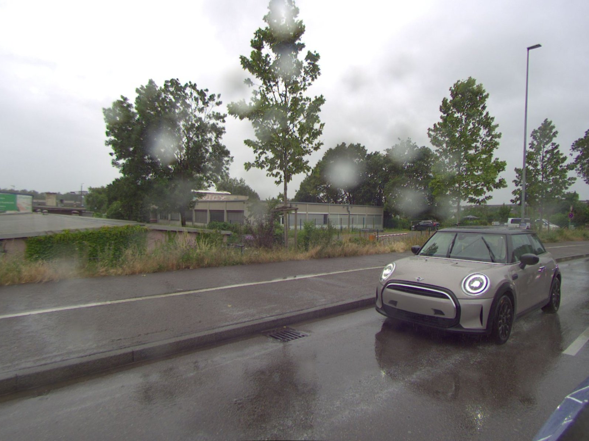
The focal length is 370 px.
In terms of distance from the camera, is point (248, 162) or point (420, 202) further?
point (420, 202)

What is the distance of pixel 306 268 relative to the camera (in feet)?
30.8

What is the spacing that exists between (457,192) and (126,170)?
2764 cm

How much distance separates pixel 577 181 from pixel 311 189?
2202 inches

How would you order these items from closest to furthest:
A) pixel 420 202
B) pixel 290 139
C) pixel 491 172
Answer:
1. pixel 290 139
2. pixel 491 172
3. pixel 420 202

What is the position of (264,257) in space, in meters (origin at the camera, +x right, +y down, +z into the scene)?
(-0.85, 1.00, 10.29)

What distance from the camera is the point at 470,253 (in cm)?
560

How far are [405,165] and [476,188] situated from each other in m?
48.6

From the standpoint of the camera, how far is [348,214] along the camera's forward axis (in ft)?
197

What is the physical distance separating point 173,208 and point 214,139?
308 inches

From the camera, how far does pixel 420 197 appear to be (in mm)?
60036

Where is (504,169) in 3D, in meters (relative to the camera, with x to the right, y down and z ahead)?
(11.25, -2.63, 19.94)

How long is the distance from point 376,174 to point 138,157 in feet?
162

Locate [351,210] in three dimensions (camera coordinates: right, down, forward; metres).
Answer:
(9.21, -1.56, 60.30)

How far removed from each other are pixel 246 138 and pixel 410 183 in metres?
53.9

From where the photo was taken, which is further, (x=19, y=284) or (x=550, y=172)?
(x=550, y=172)

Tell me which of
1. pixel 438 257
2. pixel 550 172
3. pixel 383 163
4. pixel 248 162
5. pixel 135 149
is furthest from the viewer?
pixel 383 163

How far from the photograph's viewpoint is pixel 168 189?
3034 centimetres

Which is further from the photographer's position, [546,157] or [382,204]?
[382,204]

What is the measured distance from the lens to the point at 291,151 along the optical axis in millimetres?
12656

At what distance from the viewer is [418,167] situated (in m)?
62.7

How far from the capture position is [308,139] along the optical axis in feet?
40.6

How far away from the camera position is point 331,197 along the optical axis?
78.0 metres
